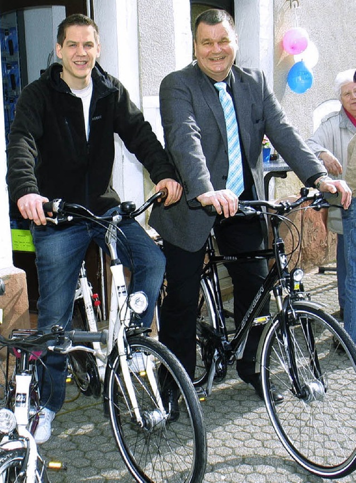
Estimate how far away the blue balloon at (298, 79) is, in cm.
674.6
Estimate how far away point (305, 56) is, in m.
6.957
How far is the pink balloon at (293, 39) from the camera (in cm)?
662.9
